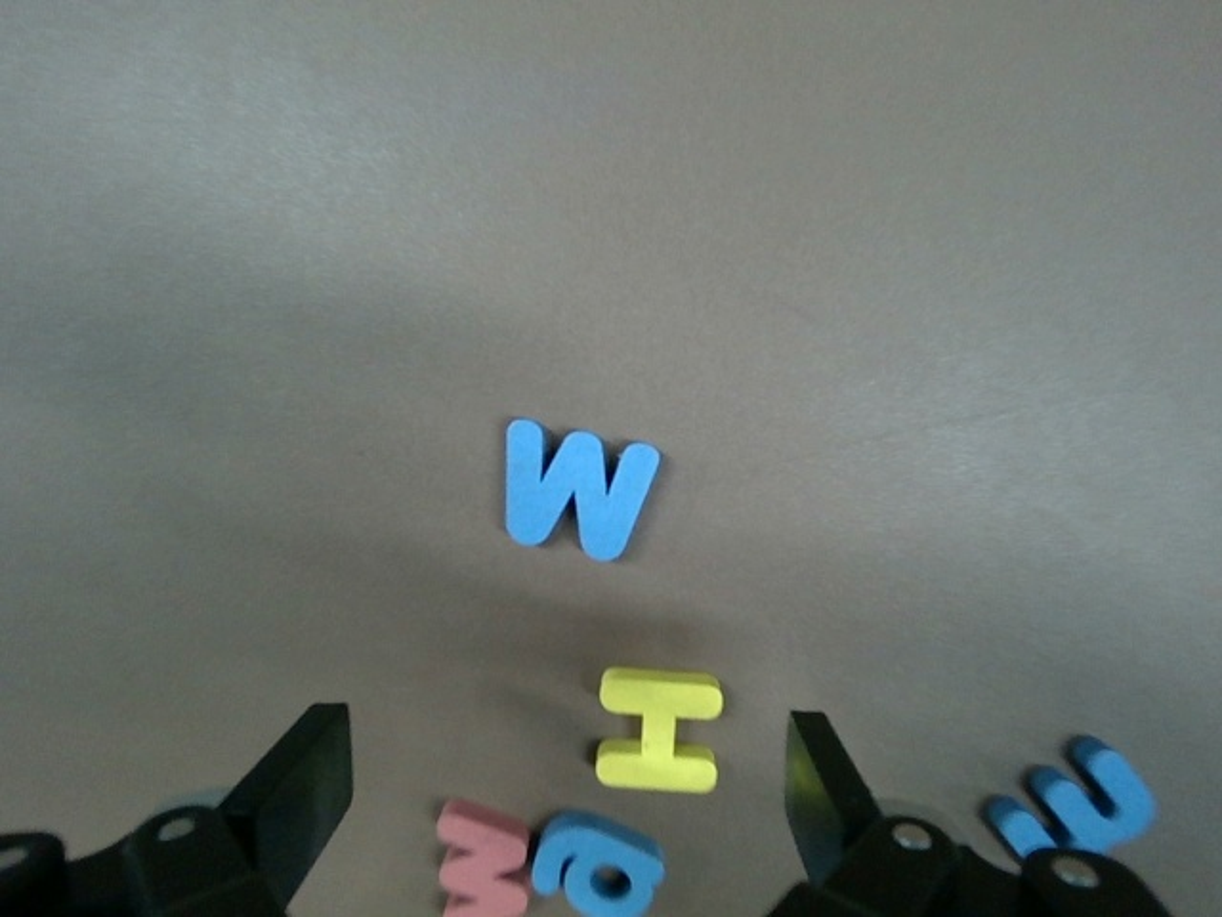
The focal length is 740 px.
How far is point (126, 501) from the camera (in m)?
0.196
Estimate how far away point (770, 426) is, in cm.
18.9
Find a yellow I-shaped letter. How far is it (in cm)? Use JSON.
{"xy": [655, 763], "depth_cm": 19.3}
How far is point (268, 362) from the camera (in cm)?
19.1
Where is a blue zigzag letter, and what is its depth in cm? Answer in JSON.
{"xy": [537, 497], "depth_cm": 18.6}
